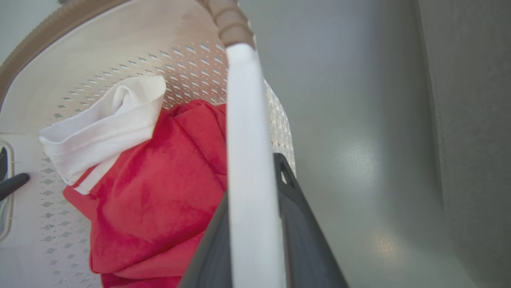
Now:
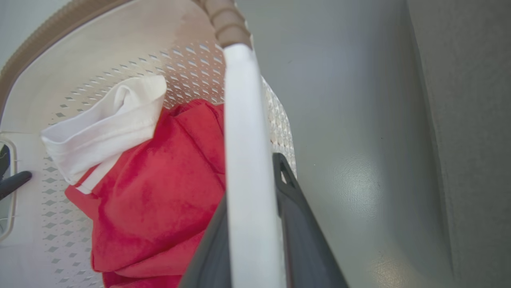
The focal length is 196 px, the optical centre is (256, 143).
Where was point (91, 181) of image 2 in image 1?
[89, 182]
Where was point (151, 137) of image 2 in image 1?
[150, 137]
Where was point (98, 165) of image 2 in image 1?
[96, 165]
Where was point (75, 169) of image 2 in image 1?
[73, 170]
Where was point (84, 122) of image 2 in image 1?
[83, 122]
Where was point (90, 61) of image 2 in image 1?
[89, 60]
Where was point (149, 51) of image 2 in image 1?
[148, 50]
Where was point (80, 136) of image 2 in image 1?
[79, 136]
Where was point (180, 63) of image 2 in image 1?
[180, 63]
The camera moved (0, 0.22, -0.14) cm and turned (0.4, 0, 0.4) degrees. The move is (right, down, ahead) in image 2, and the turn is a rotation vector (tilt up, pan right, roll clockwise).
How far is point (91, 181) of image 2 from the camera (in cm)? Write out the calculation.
Match in image 1: (89, 182)
Lens distortion: small
Without the rotation = (89, 182) rotated by (-0.4, 0, -0.4) degrees = (89, 185)
Disparity in y = 185 - 181 = 4 px, too small to triangulate
Depth ≈ 16.2 cm
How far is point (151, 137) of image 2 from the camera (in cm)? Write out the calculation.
Match in image 1: (150, 137)
Lens distortion: small
Without the rotation = (150, 137) rotated by (-0.4, 0, -0.4) degrees = (150, 139)
Disparity in y = 139 - 137 = 2 px, too small to triangulate
Depth ≈ 15.9 cm
